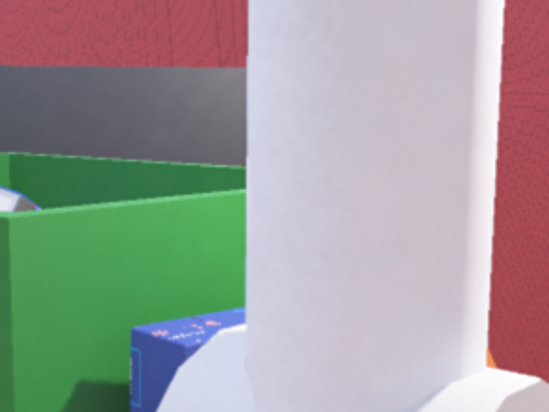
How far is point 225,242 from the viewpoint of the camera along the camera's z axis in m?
0.463

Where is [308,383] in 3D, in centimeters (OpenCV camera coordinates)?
(1.1, 5.4, 28.7)

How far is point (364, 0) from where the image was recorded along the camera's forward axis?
0.884 ft

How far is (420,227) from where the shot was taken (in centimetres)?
27.7

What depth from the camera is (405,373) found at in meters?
0.281

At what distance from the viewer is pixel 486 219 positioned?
29.5cm

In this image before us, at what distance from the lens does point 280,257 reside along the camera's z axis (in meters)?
0.290

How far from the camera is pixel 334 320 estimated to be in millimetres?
281

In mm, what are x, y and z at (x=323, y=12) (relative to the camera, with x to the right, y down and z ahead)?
(14, -56, 274)

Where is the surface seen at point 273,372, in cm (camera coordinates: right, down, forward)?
(0.0, 5.3, 29.6)

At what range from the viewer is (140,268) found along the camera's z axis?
0.417 metres

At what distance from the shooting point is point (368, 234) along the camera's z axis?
27.6 centimetres
